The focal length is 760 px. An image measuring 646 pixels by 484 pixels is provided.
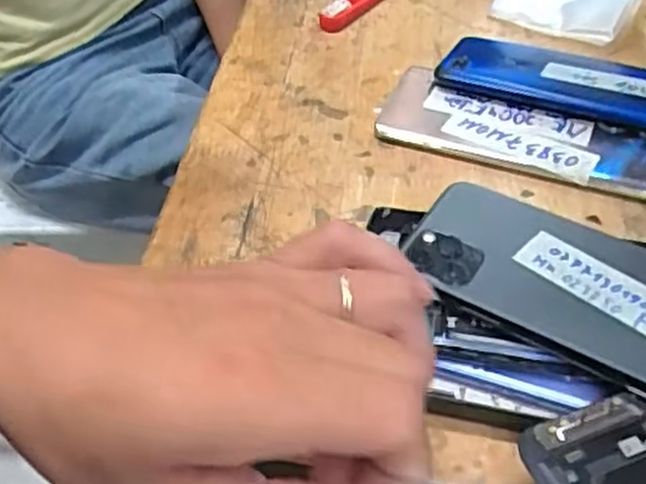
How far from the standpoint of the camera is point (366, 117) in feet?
1.44

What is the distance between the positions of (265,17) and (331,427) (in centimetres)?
37.7

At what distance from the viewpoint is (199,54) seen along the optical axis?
2.695ft

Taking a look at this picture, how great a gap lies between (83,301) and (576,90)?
12.30 inches

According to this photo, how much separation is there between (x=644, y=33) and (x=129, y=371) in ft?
1.39

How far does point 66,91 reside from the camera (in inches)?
28.74

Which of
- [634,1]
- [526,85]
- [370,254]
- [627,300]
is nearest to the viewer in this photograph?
[370,254]

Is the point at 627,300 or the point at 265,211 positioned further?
the point at 265,211

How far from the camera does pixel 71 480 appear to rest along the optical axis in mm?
226

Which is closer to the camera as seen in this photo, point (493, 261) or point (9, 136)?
point (493, 261)

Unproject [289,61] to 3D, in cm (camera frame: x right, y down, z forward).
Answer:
(-2.2, -11.9, 48.7)

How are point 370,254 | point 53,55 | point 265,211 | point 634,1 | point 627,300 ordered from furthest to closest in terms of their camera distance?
point 53,55 → point 634,1 → point 265,211 → point 627,300 → point 370,254

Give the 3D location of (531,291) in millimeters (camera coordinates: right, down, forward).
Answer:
(85, 19, 317)

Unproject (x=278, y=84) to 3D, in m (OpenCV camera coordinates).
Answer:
(-0.028, -0.100, 0.467)

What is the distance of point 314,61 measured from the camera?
1.598 feet

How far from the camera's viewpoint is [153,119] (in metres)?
0.70

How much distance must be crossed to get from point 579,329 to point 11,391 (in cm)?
20.6

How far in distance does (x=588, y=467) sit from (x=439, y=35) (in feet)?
1.05

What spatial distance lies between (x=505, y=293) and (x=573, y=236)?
4.7cm

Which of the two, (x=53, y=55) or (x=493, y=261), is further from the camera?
(x=53, y=55)

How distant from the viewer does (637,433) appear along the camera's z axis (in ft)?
0.92

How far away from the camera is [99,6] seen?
2.405 feet

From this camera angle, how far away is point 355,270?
0.837 ft
